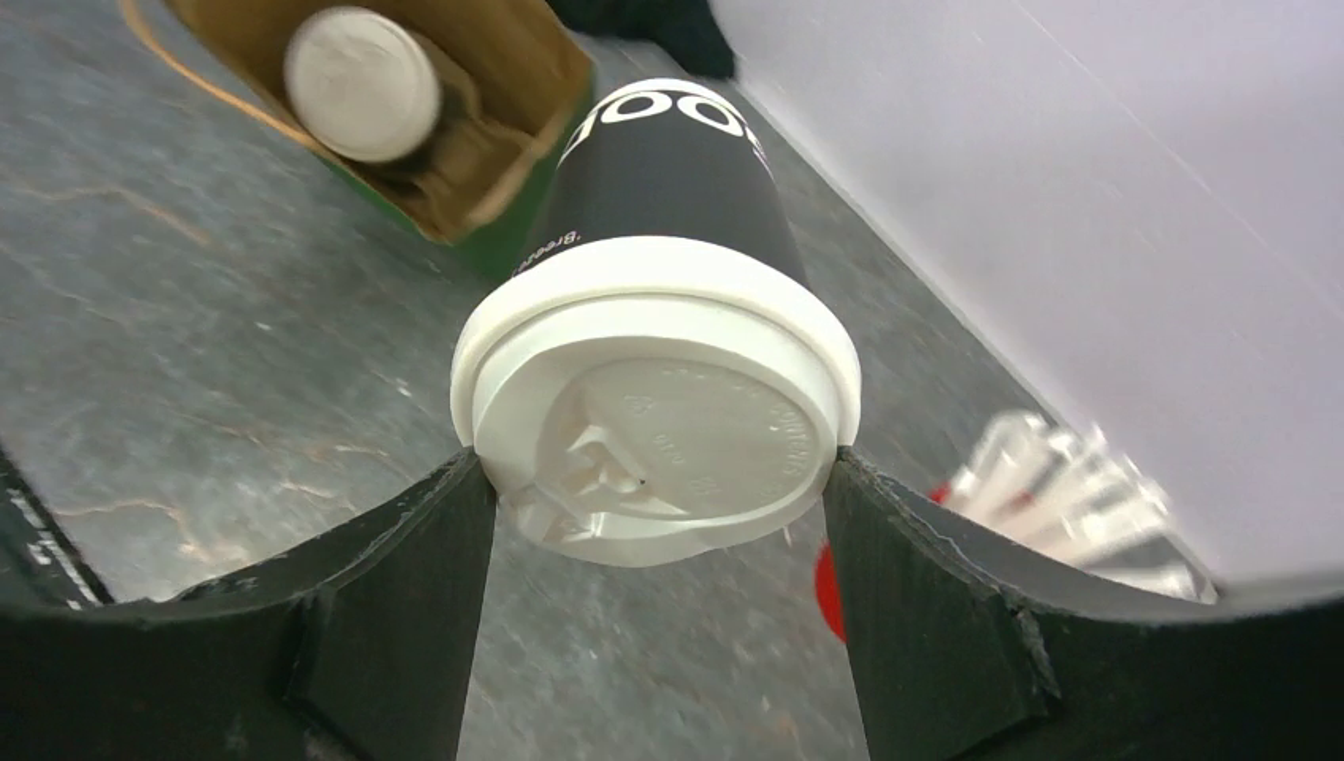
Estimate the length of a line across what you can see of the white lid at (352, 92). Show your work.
Real size ≈ 8.7 cm
Opposite edges: (312, 133), (410, 35)
Size in pixels = √((410 − 312)² + (133 − 35)²) = 139 px
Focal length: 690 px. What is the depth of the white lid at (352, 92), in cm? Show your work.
Depth = focal length × real size / size in pixels = 690 × 8.7 / 139 = 43.2 cm
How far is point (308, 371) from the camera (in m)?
0.49
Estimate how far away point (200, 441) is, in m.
0.46
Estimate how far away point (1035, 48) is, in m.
0.57
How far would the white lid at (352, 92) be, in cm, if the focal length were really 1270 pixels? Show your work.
Depth = focal length × real size / size in pixels = 1270 × 8.7 / 139 = 79.5 cm
